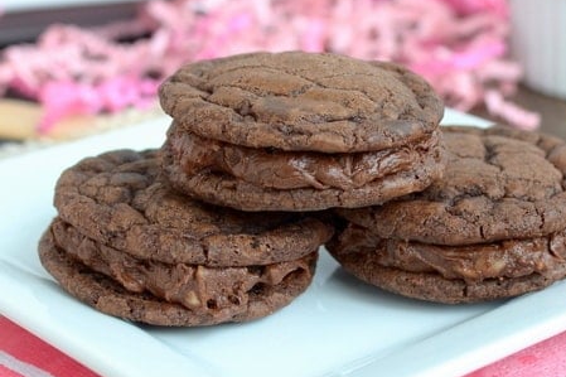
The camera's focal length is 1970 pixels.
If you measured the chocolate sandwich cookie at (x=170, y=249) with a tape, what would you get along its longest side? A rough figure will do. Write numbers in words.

Sixty-five millimetres

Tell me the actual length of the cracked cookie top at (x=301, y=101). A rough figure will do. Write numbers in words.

Sixty-nine millimetres

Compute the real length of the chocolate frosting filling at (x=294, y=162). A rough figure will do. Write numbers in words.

Sixty-three millimetres

